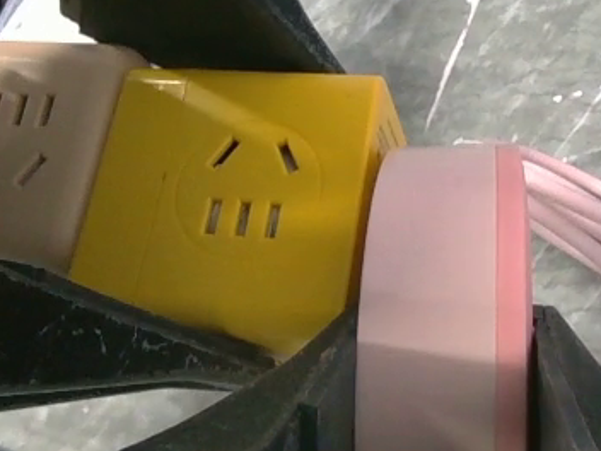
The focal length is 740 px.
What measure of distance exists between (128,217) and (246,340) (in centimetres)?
3.6

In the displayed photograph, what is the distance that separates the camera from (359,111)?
0.523ft

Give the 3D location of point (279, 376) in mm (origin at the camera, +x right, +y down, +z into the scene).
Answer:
(-2, 21, 107)

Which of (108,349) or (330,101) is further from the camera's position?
(330,101)

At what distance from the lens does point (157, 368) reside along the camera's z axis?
0.471 ft

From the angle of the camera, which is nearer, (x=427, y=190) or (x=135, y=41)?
(x=427, y=190)

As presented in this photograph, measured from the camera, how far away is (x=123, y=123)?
174mm

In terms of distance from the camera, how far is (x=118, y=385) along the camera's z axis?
139mm

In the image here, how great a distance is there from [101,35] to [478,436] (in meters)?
0.13

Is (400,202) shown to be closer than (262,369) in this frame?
Yes

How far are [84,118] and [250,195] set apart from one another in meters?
0.04

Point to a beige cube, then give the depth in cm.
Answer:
[26, 146], 17.5 cm

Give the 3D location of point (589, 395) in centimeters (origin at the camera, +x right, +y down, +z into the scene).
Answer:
(3.6, 2.2, 8.9)

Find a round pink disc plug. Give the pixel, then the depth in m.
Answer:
(444, 385), 0.116 m

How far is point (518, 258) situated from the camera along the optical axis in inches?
4.70

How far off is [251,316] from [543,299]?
8.45 inches

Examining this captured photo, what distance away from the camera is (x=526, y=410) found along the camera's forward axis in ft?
0.37

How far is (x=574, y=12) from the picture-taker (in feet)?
1.22

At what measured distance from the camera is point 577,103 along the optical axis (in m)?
0.35
